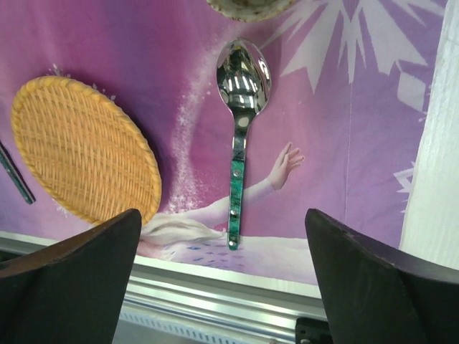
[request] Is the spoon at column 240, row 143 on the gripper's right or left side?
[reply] The answer is right.
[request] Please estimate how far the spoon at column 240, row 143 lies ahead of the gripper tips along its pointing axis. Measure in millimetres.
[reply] Looks like 91 millimetres.
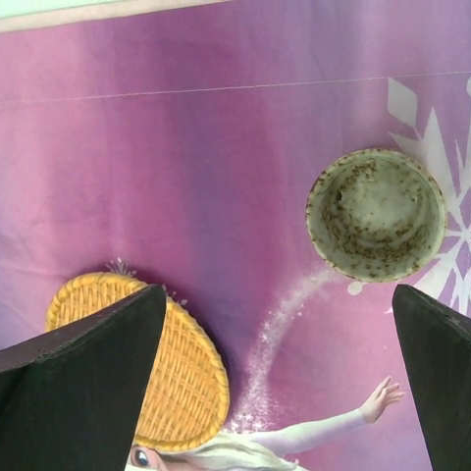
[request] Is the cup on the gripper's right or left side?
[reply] The answer is right.
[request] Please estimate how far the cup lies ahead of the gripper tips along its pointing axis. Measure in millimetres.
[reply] Looks like 78 millimetres.
